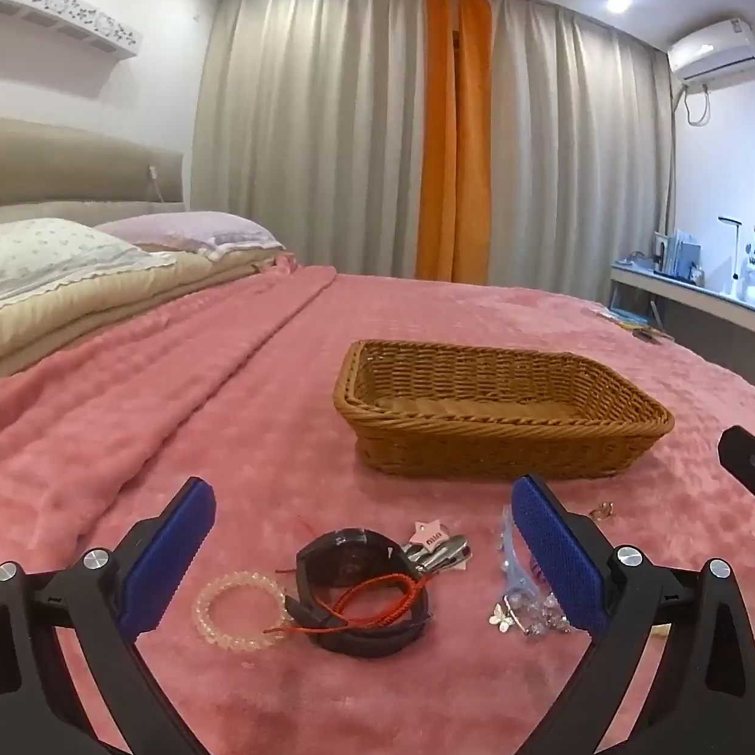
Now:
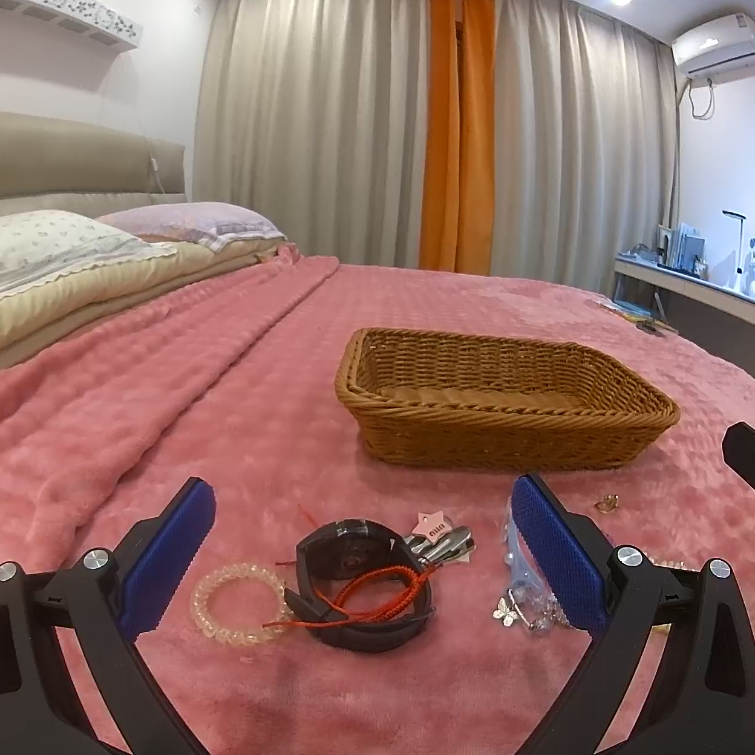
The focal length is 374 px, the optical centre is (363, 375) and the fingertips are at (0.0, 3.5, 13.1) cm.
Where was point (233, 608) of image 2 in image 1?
[234, 615]
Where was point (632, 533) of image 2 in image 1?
[627, 539]
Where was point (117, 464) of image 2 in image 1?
[118, 474]
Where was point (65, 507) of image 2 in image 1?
[67, 515]
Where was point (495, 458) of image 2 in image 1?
[491, 467]
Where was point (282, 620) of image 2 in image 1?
[283, 626]
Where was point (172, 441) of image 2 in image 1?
[172, 451]
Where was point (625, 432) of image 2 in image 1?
[620, 441]
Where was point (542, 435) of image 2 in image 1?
[538, 445]
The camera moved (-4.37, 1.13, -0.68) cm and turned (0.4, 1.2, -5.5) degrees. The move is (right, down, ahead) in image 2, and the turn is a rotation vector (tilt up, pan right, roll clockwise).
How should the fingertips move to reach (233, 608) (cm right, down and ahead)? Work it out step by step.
Same point in image 1: (234, 615)
Lens distortion: too large to triangulate
Estimated depth ≈ 14.8 cm
Right of the camera ≈ -6.3 cm
Down from the camera ≈ 11.3 cm
From the fingertips = (right, down, depth) − fingertips = (-6.3, 11.3, 14.8) − (0.0, 3.5, 13.1) = (-6.3, 7.8, 1.7) cm
Between the fingers? no
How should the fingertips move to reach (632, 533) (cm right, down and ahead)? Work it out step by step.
Same point in image 1: (627, 539)
Lens distortion: too large to triangulate
Estimated depth ≈ 18.9 cm
Right of the camera ≈ 18.4 cm
Down from the camera ≈ 10.8 cm
From the fingertips = (right, down, depth) − fingertips = (18.4, 10.8, 18.9) − (0.0, 3.5, 13.1) = (18.4, 7.3, 5.8) cm
Between the fingers? no
